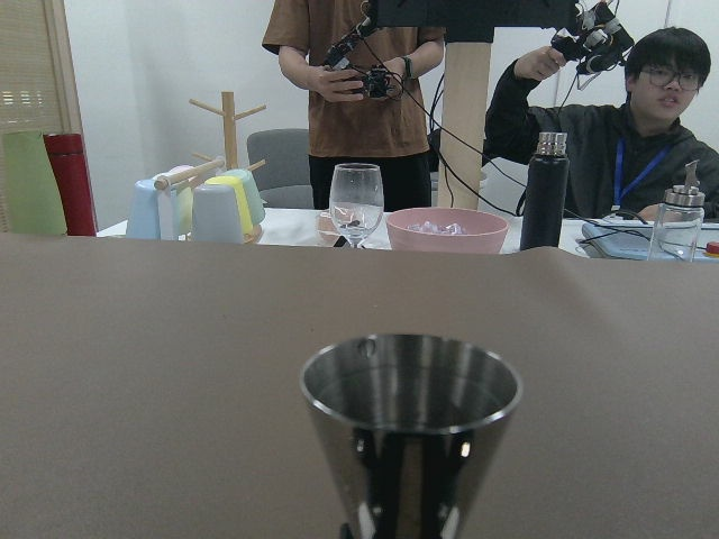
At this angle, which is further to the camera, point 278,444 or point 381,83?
point 381,83

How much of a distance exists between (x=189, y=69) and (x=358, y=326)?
2357mm

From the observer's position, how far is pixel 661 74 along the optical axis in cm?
126.3

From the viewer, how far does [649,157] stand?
1.391 m

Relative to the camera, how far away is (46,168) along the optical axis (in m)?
0.750

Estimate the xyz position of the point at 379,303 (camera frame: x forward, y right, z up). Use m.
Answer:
(0.493, 0.018, -0.029)

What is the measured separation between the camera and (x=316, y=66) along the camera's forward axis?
4.751ft

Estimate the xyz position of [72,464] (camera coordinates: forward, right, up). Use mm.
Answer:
(278, -154, -103)

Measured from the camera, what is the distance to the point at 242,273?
1.871ft

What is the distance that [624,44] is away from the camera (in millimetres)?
1133

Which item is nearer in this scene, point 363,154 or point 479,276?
point 479,276

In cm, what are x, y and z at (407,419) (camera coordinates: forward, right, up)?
(14.0, 1.3, -3.9)

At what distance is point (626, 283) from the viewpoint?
0.554 metres

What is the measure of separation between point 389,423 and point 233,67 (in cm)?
255.0

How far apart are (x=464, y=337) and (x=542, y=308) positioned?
0.349 ft

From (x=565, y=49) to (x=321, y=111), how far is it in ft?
2.209

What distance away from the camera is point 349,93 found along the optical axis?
4.621ft

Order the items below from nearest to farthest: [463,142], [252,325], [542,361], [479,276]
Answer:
1. [542,361]
2. [252,325]
3. [479,276]
4. [463,142]

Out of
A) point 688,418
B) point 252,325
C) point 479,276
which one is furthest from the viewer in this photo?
point 479,276

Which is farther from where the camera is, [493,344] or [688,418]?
[493,344]

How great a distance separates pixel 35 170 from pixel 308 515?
27.67 inches

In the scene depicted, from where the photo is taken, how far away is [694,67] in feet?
4.026

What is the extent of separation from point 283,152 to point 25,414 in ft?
6.618
